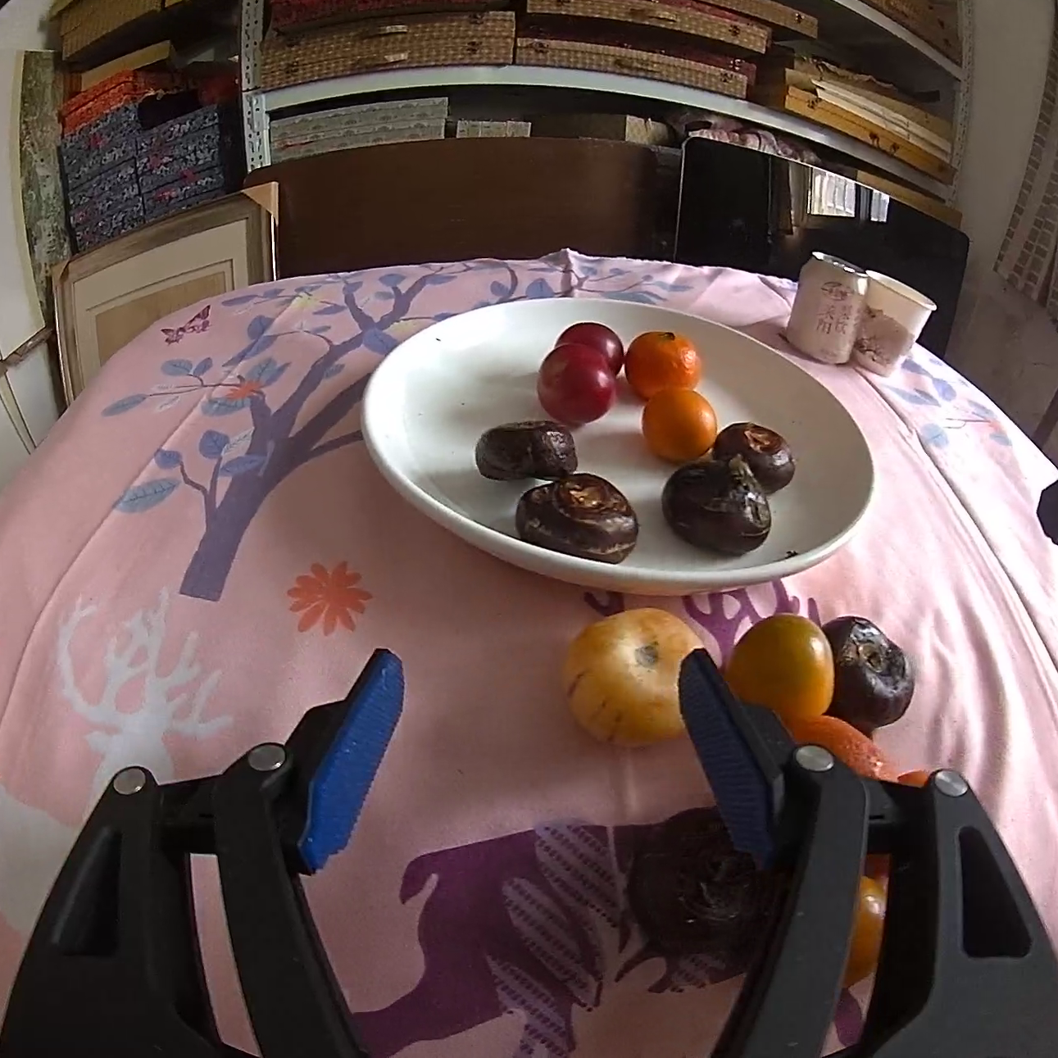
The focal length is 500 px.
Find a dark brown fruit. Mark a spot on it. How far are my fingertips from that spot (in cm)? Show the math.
Where the fingertips would meet: at (537, 664), depth: about 13.1 cm
Dark brown fruit: at (580, 515), depth: about 17.1 cm
Forward = object depth - fingertip depth = 17.1 - 13.1 = 4.0 cm
Right of the fingertips: about 1.4 cm
Down from the fingertips: about -4.1 cm
Straight-line distance = sqrt(forward^2 + right^2 + down^2) = sqrt(4.0^2 + 1.4^2 + (-4.1)^2) = 5.9 cm
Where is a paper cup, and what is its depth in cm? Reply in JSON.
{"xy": [895, 315], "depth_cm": 32.6}
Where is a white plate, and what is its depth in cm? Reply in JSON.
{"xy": [466, 375], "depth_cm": 28.4}
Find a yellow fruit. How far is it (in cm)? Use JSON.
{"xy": [621, 667], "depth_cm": 13.2}
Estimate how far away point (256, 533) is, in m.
0.201
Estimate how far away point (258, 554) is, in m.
0.191
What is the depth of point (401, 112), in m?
0.765
